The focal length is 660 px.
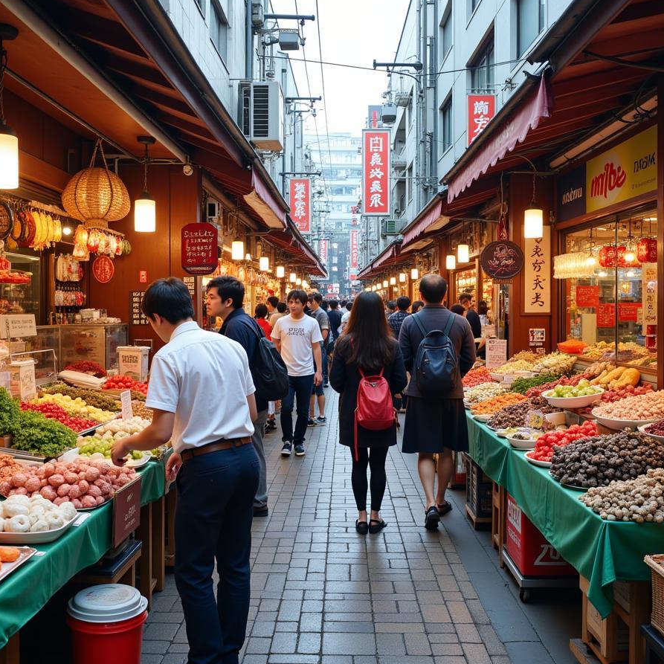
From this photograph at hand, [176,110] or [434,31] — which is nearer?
[176,110]

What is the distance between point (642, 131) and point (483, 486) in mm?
4039

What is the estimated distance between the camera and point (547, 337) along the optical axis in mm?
10445

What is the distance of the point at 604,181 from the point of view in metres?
8.06

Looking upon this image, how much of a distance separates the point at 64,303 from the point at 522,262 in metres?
6.47

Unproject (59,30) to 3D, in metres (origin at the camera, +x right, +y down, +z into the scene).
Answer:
(-1.96, -2.16, 4.71)

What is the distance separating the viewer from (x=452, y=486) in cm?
825

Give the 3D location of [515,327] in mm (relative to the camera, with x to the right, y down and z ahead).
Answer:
(2892, -72, 10469)

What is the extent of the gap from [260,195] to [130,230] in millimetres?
2178

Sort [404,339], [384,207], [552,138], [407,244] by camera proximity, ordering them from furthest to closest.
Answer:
[384,207] > [407,244] > [552,138] > [404,339]

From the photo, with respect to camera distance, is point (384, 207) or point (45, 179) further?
point (384, 207)

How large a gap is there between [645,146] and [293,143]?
3126 cm

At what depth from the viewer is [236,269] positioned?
15.5 meters

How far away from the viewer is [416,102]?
26.9m

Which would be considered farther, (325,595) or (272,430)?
(272,430)

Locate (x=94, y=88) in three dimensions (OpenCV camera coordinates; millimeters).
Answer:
(-2173, -2228, 6024)

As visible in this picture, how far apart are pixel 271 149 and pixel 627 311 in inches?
440

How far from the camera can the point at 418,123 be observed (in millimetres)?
26918

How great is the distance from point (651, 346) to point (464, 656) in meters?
4.33

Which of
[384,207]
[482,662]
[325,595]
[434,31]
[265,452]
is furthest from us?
[384,207]

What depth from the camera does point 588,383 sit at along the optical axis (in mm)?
6902

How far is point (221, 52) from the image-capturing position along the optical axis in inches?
650

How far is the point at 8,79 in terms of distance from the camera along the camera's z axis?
614 cm
